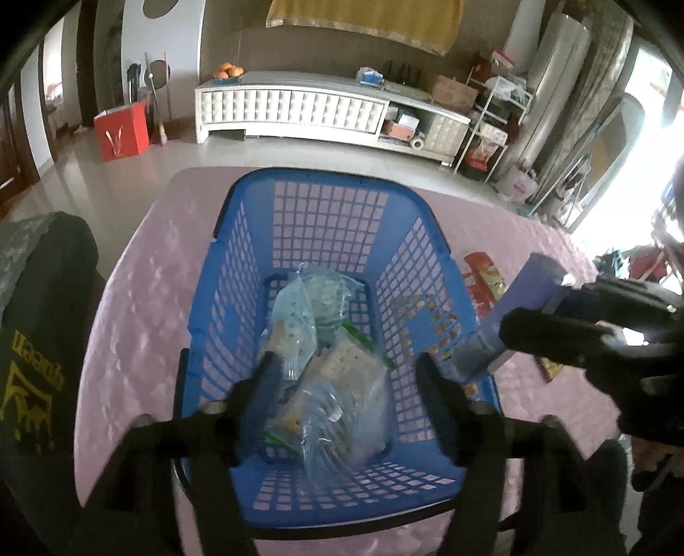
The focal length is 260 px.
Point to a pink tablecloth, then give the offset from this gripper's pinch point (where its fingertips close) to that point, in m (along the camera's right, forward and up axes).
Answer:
(141, 300), offset (-0.240, 0.107, 0.019)

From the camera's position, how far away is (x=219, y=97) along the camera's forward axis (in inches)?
41.34

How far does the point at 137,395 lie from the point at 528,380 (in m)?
0.47

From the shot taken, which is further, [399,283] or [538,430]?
[399,283]

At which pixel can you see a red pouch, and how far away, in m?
[485, 278], 0.360 m

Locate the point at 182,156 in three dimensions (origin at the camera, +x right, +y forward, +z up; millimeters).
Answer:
(-939, 1153, 750)

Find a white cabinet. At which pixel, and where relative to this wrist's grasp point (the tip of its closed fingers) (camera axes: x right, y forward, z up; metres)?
(299, 111), offset (-0.265, 1.101, 1.028)

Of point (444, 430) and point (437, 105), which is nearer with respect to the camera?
point (444, 430)

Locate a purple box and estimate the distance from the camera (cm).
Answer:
(519, 291), 9.3 cm

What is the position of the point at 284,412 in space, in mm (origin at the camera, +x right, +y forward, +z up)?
(-49, 189, -101)

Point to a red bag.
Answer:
(122, 135)

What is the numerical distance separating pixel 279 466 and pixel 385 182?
0.916 feet

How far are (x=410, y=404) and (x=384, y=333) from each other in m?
0.09

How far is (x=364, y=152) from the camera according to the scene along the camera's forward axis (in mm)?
1468

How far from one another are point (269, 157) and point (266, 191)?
124.7cm

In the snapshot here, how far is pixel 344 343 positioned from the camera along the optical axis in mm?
233

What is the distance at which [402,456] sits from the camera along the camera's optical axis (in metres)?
0.19

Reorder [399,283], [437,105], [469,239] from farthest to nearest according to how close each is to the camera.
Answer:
[437,105]
[469,239]
[399,283]

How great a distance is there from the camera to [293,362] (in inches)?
6.86

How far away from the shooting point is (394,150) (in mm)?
1503

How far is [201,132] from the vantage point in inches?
47.45

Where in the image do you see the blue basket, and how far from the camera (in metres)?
(333, 214), 0.255 metres

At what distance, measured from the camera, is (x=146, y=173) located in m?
1.03
